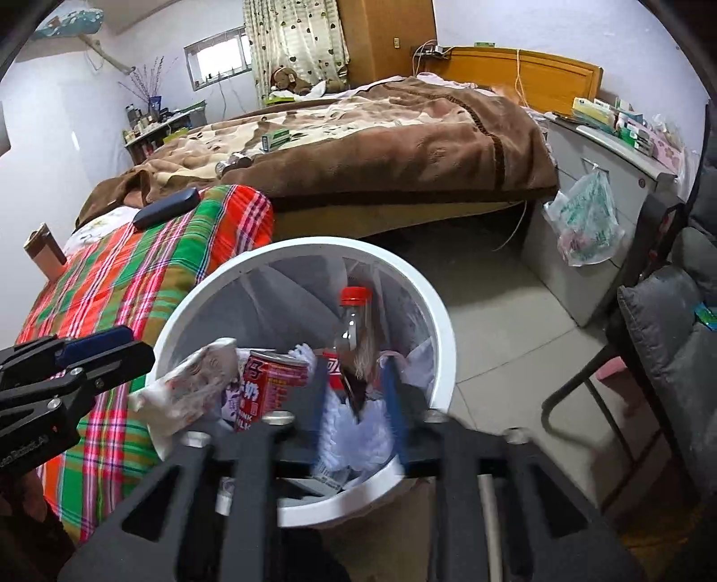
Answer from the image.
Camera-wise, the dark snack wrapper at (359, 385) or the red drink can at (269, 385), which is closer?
The red drink can is nearer the lens.

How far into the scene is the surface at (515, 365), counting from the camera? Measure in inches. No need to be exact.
Somewhere near 26 inches.

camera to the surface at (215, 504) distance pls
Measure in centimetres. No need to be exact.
About 6 centimetres from the camera.

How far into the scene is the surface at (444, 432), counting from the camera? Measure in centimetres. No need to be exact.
Looks like 7 centimetres.

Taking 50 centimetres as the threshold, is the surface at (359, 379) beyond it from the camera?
No.

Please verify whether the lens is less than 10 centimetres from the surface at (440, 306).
No.

